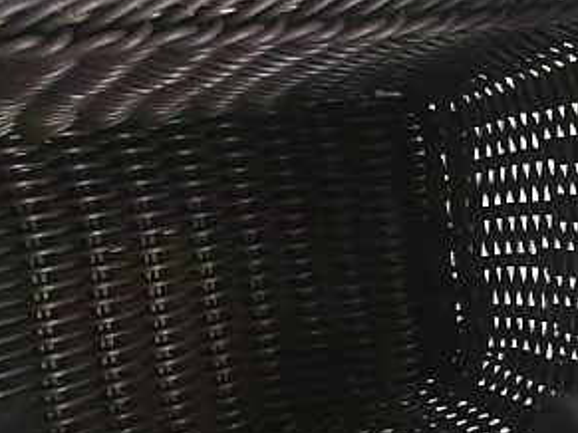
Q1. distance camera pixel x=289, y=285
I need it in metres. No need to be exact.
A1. 0.37

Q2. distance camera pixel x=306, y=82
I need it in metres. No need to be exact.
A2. 0.33

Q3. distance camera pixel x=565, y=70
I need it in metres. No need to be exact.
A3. 0.34

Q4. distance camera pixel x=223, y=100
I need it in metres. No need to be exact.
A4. 0.33

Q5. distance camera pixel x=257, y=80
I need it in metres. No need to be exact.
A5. 0.31

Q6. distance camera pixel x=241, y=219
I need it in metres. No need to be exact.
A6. 0.36

